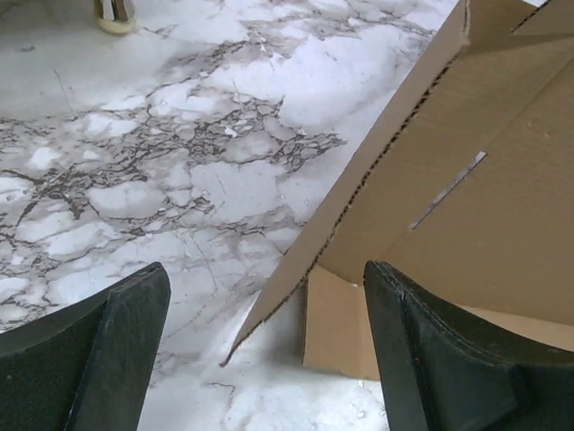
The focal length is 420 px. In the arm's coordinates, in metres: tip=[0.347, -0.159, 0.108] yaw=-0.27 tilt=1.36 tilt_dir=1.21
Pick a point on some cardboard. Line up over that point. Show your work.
Cardboard: pixel (483, 186)
Going straight down, the gripper lands at: (204, 325)
Gap right in the picture ≈ 0.095 m
Gap up in the picture ≈ 0.047 m
Picture right, in the arm's axes = (cos(yaw), sin(yaw)) = (cos(-0.27), sin(-0.27)) = (0.964, -0.267)
Picture up, in the arm's axes = (-sin(yaw), cos(yaw)) = (0.267, 0.964)
Move = gap right × picture right + gap up × picture up = 0.095 × (0.964, -0.267) + 0.047 × (0.267, 0.964) = (0.104, 0.020) m
Target = tip + move = (0.347, -0.159) + (0.104, 0.020) = (0.451, -0.139) m
Distance to move = √(0.104² + 0.020²) = 0.106 m
Lined up already (within 0.02 m)? 0.106 ≥ 0.02, so no
